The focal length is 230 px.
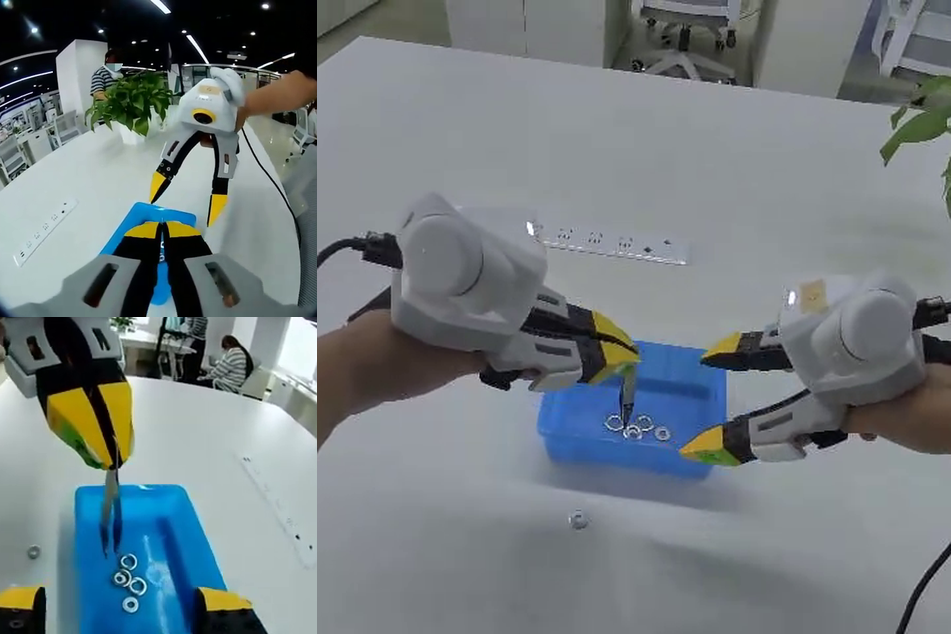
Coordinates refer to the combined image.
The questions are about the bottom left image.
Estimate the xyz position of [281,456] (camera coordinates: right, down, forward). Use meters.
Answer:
(0.326, -0.053, 0.536)

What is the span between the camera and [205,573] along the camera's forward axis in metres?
0.200

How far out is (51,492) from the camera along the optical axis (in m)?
0.276

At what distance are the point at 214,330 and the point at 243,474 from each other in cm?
417.0

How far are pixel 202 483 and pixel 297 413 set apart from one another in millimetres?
3014

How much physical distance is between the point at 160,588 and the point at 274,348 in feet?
15.321

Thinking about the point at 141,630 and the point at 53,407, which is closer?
the point at 53,407

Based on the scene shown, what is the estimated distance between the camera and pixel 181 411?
58.0 cm

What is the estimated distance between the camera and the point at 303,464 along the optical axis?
1.809 feet

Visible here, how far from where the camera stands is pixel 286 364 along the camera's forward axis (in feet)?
12.303

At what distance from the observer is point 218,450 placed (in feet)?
1.524

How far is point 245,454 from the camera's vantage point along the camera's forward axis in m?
0.484

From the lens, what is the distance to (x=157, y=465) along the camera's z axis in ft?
1.226

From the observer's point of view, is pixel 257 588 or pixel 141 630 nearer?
pixel 141 630

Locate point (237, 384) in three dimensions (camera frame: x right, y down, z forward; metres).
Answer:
(0.763, -0.854, 1.924)

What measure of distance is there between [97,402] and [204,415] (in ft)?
1.687
